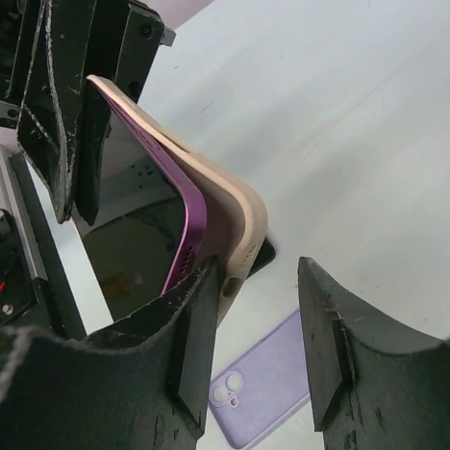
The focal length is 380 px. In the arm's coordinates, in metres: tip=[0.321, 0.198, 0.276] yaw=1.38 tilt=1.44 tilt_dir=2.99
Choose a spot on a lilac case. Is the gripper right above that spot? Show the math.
Lilac case: at (262, 387)
Where the gripper would land: (258, 264)
Gap right in the picture: about -0.077 m
Gap up in the picture: about -0.012 m
Picture right, in the arm's axes = (cos(yaw), sin(yaw)) = (cos(1.38), sin(1.38)) = (0.190, 0.982)
Picture up, in the arm's axes = (-sin(yaw), cos(yaw)) = (-0.982, 0.190)
Move = gap right * picture right + gap up * picture up = -0.077 * (0.190, 0.982) + (-0.012) * (-0.982, 0.190) = (-0.003, -0.078) m
Goal = tip + move = (0.321, 0.198) + (-0.003, -0.078) = (0.318, 0.120) m
Length of the move = sqrt((-0.003)^2 + (-0.078)^2) = 0.078 m
Lined up (within 0.02 m)? 0.078 >= 0.02, so no
